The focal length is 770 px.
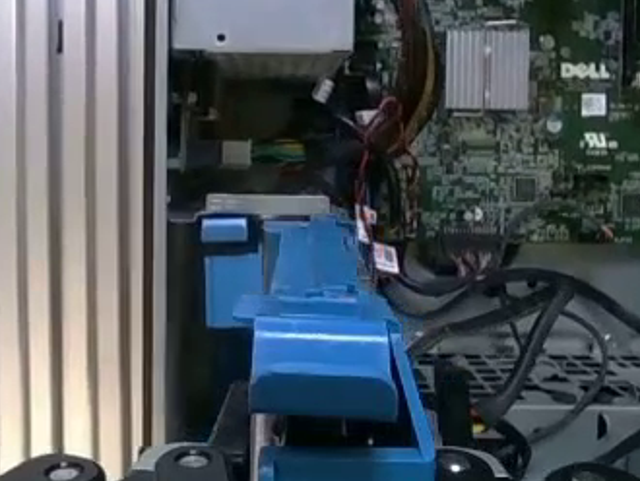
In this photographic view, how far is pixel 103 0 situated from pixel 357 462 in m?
0.360

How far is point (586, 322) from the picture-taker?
17.38 inches

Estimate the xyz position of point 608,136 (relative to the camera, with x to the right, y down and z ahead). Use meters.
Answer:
(0.153, -0.056, 0.423)

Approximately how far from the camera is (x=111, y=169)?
415 millimetres

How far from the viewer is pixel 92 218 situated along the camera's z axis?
0.417 meters

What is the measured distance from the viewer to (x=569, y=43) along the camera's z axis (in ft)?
1.360

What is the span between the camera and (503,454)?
0.349m

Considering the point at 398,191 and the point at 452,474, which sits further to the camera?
the point at 398,191

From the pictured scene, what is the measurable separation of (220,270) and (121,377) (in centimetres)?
18.1

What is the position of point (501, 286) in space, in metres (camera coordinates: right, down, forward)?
(0.097, 0.024, 0.428)

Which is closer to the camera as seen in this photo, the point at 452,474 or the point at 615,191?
the point at 452,474

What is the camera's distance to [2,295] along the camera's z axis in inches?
16.35

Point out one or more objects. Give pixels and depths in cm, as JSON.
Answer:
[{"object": "blue carrier", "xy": [330, 402], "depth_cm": 11.2}]

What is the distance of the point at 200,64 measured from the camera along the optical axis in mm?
288

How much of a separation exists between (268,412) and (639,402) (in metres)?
0.296

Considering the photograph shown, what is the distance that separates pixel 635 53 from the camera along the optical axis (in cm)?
40.8

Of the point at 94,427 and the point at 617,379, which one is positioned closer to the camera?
the point at 617,379

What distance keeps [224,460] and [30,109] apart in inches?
13.35
